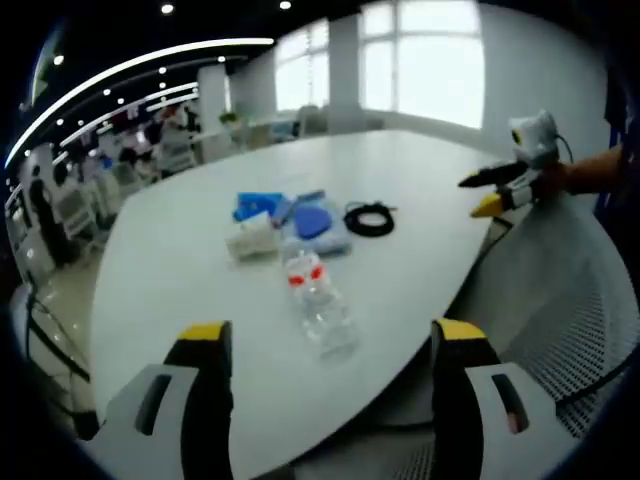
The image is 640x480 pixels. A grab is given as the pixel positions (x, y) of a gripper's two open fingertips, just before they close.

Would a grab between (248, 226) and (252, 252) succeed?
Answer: Yes

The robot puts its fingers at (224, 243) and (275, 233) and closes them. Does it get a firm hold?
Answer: Yes

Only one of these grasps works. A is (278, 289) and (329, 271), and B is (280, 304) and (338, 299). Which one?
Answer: A

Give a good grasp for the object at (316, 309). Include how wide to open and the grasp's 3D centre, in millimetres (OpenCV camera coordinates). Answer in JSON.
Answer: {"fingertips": [[281, 287], [335, 283]], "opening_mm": 71, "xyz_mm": [-27, 67, 271]}

